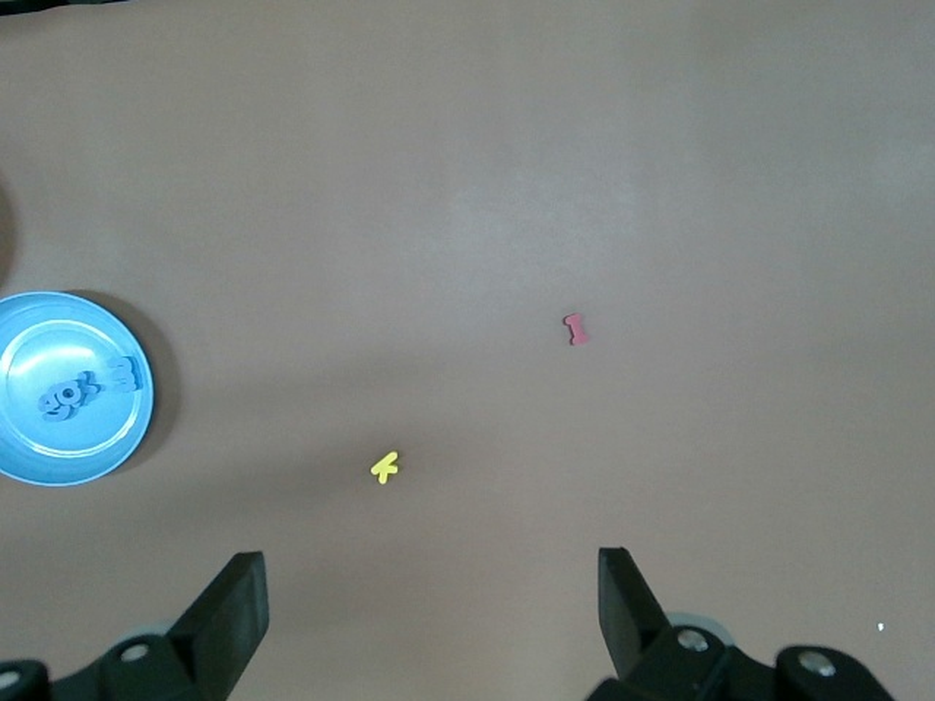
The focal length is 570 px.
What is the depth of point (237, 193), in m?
0.572
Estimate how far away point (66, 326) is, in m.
0.574
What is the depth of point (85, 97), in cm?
55.4
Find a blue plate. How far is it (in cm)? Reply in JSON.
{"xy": [76, 390], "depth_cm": 58.0}
